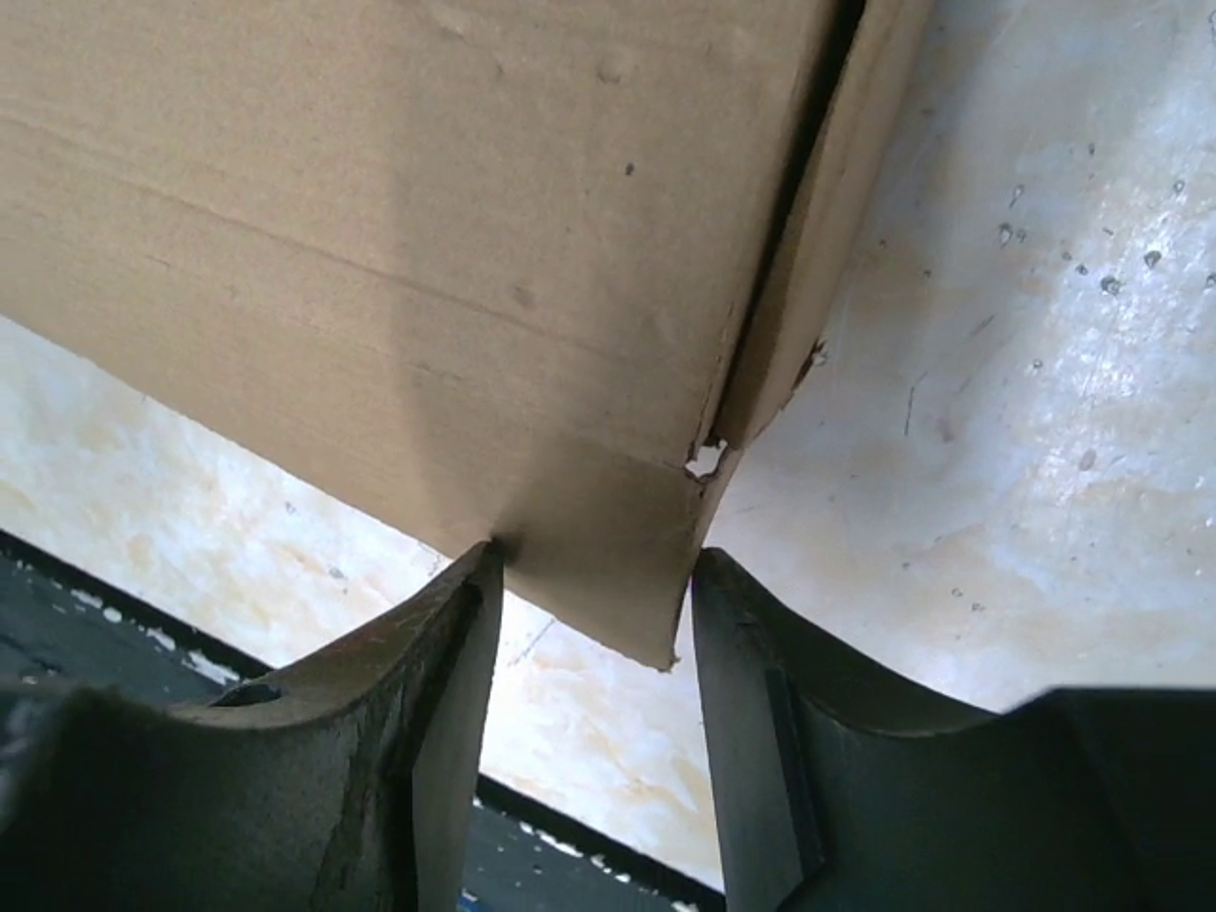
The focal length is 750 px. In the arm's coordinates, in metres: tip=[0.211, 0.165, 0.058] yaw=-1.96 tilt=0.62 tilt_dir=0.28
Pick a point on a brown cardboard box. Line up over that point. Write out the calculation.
Brown cardboard box: pixel (475, 257)
Spot straight below the gripper: (589, 563)
Offset right in the picture ≈ -0.019 m
Offset up in the picture ≈ 0.059 m
Picture right, in the arm's axes = (cos(yaw), sin(yaw)) = (cos(-1.96), sin(-1.96)) = (-0.379, -0.925)
Picture up, in the arm's axes = (-sin(yaw), cos(yaw)) = (0.925, -0.379)
Move = offset right * picture right + offset up * picture up = -0.019 * (-0.379, -0.925) + 0.059 * (0.925, -0.379) = (0.062, -0.005) m
Goal = tip + move = (0.211, 0.165) + (0.062, -0.005) = (0.273, 0.160) m
Length of the move = sqrt(0.062^2 + (-0.005)^2) = 0.062 m
Lined up before moving (within 0.02 m)? 0.062 >= 0.02, so no
